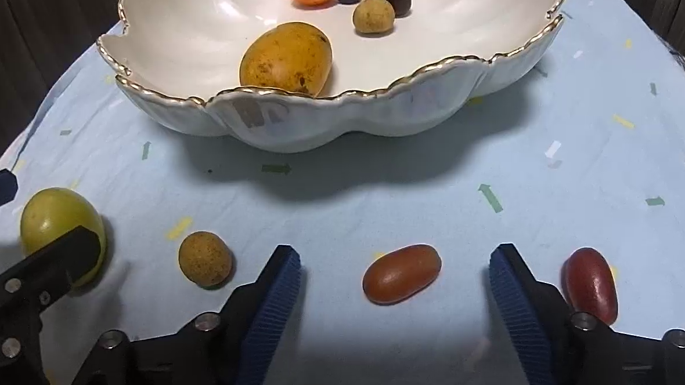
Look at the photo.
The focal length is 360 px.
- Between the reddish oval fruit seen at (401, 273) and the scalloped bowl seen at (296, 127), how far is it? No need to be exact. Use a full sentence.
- The distance of the scalloped bowl seen at (296, 127) from the reddish oval fruit seen at (401, 273) is about 6 cm.
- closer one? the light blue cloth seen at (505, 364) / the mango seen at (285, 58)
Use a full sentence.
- Between the light blue cloth seen at (505, 364) and the mango seen at (285, 58), the one closer to the camera is the light blue cloth.
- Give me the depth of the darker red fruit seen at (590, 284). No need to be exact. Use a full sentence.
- Along the camera's viewing axis, the darker red fruit seen at (590, 284) is 11 cm out.
